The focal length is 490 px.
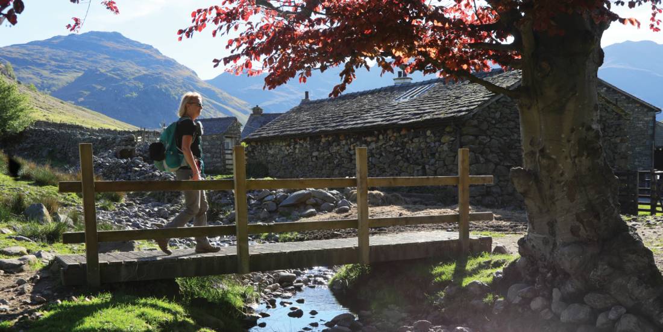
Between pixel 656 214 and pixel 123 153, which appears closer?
pixel 656 214

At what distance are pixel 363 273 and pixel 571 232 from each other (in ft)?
10.4

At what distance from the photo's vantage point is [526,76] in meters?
5.41

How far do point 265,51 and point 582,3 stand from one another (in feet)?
10.6

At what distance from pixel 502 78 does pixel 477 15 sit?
11.4 m

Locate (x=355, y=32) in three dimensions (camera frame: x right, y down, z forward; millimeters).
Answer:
(264, -1435, 5242)

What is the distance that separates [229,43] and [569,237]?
459 cm

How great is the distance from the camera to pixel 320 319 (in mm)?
6289

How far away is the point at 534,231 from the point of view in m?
5.54

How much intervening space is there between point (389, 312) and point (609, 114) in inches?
574

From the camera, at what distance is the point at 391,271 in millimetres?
7074

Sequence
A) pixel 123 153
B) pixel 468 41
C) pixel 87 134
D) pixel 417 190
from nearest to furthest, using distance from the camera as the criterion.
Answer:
pixel 468 41 < pixel 417 190 < pixel 123 153 < pixel 87 134

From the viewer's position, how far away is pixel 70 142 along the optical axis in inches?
1225

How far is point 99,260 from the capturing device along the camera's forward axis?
205 inches

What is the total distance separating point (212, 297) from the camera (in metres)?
6.00

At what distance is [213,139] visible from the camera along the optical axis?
131ft

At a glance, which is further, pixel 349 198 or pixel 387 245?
pixel 349 198

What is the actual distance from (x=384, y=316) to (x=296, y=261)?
53.1 inches

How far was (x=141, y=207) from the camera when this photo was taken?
14195 millimetres

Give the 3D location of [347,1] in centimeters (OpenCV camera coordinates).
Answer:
(19, -198, 586)

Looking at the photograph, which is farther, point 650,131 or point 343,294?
point 650,131

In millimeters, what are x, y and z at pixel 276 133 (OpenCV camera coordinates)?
(-2632, -1556, 23422)

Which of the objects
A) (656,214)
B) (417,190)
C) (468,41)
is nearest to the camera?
(468,41)
